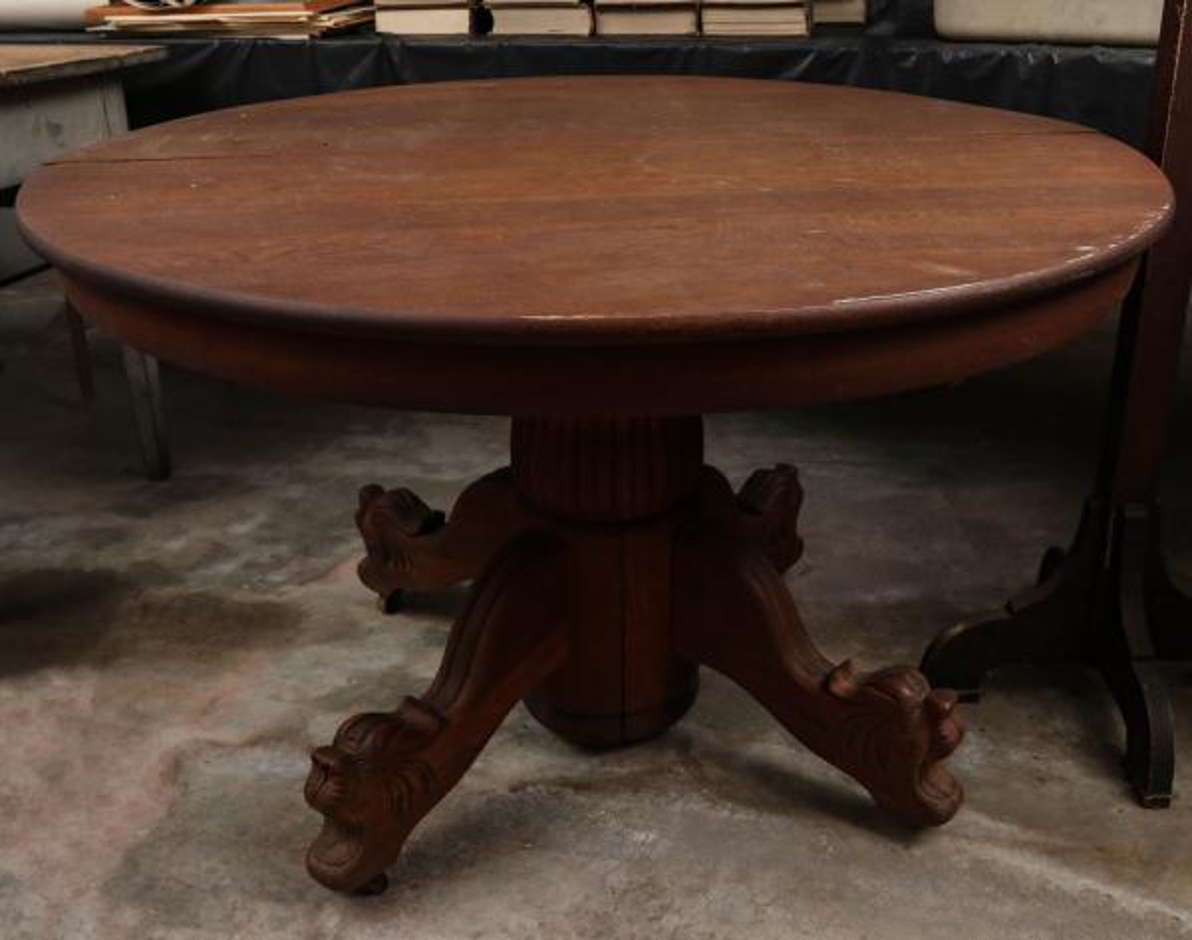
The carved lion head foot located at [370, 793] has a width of 0.14 metres.
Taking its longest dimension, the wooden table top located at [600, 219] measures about 1.18 metres.
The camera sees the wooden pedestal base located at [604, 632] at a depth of 2.44 metres.
